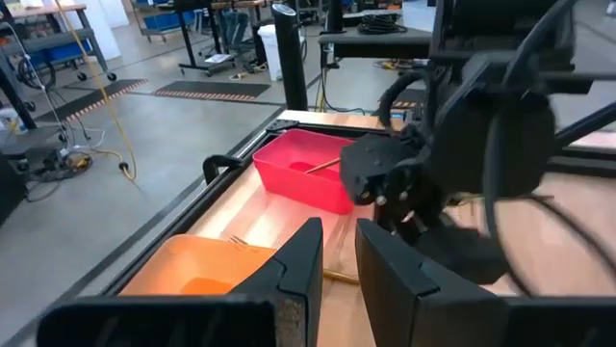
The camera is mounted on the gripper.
<question>Going 300 millimetres along the direction the fingers point: short of the red bin at (300, 185) still? Reply YES or NO.</question>
<answer>YES</answer>
<question>How far left/right must the TCP travel to sit in line with the red bin at (300, 185) in mm? Just the number. Count right as positive.</question>
<answer>-27</answer>
